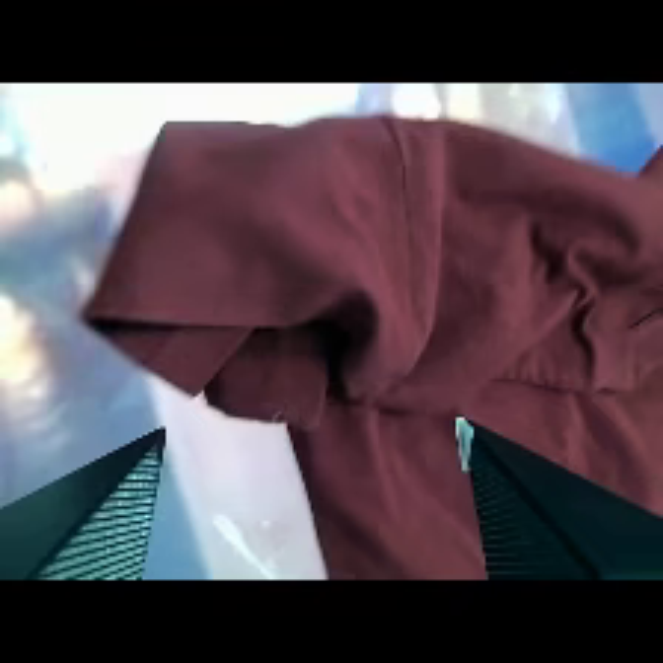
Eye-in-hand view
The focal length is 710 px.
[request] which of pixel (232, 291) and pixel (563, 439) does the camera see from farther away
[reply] Pixel (563, 439)
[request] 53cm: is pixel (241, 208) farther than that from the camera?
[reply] No
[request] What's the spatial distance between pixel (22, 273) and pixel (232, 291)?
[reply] 6.9cm
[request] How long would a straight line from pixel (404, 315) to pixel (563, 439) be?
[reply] 12.5cm
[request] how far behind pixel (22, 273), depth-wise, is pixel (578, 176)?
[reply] 7.3cm
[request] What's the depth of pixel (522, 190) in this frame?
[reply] 30.3cm
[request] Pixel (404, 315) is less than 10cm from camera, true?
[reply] No
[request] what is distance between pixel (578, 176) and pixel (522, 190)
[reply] 2.5cm
